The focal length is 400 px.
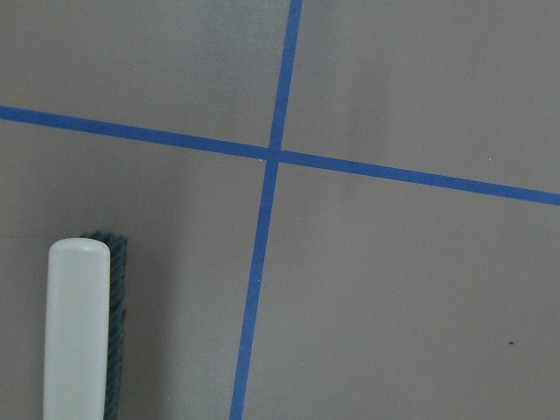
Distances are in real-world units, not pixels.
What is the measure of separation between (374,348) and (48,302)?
0.813ft

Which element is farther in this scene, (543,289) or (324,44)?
(543,289)

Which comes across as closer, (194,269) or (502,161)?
(194,269)

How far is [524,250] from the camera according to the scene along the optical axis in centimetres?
35.5

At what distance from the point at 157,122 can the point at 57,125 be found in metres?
0.074

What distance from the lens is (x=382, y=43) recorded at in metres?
0.338

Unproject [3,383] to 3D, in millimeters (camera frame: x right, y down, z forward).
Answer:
(-211, 133, 306)

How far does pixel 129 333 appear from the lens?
316 mm

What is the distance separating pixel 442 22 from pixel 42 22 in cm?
32.1

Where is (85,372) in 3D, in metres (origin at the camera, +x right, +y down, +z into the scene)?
(-0.127, 0.106, 0.261)

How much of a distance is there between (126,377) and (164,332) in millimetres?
45

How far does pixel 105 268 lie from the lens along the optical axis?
0.266 metres

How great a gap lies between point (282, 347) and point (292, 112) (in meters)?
0.192

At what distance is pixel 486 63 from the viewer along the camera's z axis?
349mm

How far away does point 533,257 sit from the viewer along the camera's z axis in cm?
35.6

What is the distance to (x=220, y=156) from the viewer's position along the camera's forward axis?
12.71 inches

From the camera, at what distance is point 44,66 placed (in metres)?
0.306

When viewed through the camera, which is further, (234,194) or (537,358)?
(537,358)

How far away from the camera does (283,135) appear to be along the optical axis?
12.93 inches

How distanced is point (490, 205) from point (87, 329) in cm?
32.9

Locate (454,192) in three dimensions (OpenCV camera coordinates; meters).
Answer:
(0.149, -0.014, 0.347)
